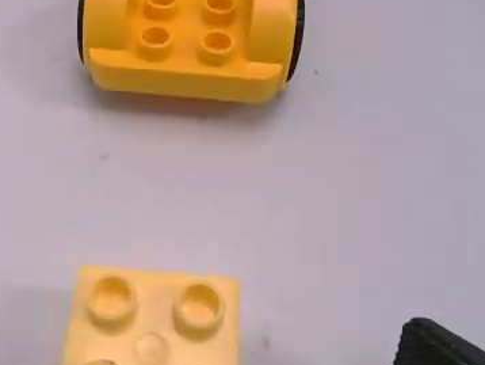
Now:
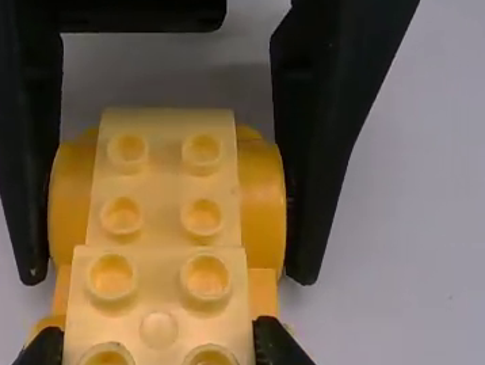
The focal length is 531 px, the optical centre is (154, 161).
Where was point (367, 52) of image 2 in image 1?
moved
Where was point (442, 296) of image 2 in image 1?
[419, 30]
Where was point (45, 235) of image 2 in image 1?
moved
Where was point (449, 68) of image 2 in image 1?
out of view
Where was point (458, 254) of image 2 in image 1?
[436, 10]
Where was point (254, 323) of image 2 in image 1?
on the gripper
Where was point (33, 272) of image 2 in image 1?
on the gripper
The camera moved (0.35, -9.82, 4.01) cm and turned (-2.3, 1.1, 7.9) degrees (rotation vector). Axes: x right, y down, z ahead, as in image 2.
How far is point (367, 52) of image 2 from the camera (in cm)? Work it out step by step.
Match in image 1: it moved, so can't triangulate
Estimated depth ~ 10.8 cm
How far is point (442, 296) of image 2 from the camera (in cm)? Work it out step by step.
Match in image 1: (419, 30)
Lens distortion: small
Corrected for the turn = (419, 30) rotated by (2.3, -1.1, -7.9) degrees = (388, -26)
Shift in y = -26 - 296 = -322 px
Pixels from centre = -26 - 161 = -187 px
Depth = (focal length * move down - pixels from centre * move ahead) / shift = (531 * (-9.82) - (-187) * 4.01) / (-322) = (-5214.42 - (-749.87)) / (-322) = -4464.55 / (-322) = 13.9 cm
